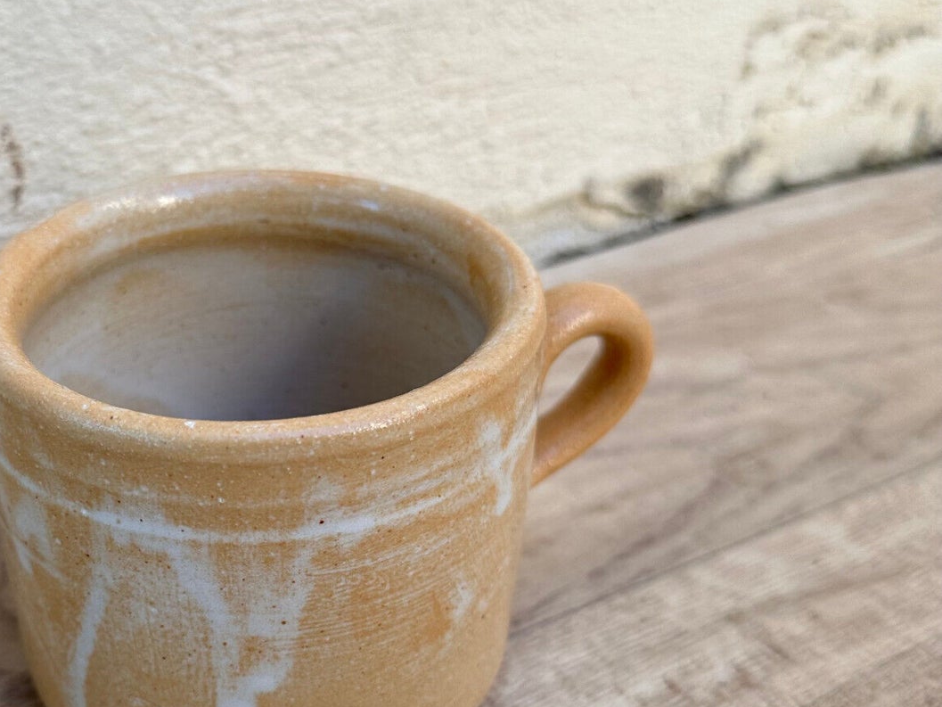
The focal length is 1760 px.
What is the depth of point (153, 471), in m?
0.237
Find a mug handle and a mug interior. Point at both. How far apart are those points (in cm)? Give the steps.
Mug handle: pixel (598, 378), depth: about 30.3 cm
Mug interior: pixel (255, 324), depth: about 31.2 cm
Offset across the image: about 6.0 cm
Depth offset = 31.2 - 30.3 = 0.9 cm
Distance = sqrt(offset across the image^2 + depth offset^2) = sqrt(6.0^2 + 0.9^2) = 6.1 cm
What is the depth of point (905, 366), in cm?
37.5
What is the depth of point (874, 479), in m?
0.342
